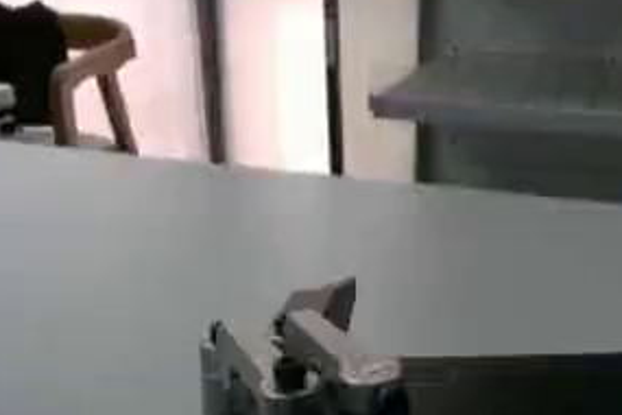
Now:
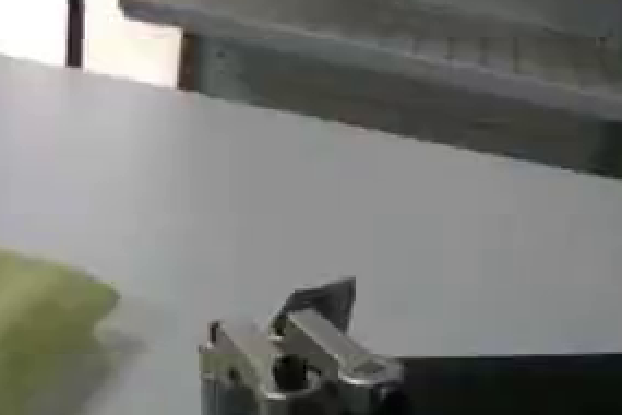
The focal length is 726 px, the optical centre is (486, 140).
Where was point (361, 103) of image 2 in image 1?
[599, 174]
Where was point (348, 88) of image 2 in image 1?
[584, 160]
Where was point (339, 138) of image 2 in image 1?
out of view
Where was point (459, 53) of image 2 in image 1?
out of view
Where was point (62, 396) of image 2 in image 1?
out of view
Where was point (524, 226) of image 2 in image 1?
out of view
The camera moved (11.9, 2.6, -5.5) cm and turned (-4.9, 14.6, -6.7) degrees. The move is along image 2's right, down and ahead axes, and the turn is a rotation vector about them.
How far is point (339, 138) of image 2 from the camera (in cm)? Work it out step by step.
Same point in image 1: out of view, so can't triangulate
Depth by eye ≈ 62.4 cm
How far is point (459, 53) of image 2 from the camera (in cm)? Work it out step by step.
Same point in image 1: out of view, so can't triangulate
Depth by eye ≈ 124.7 cm
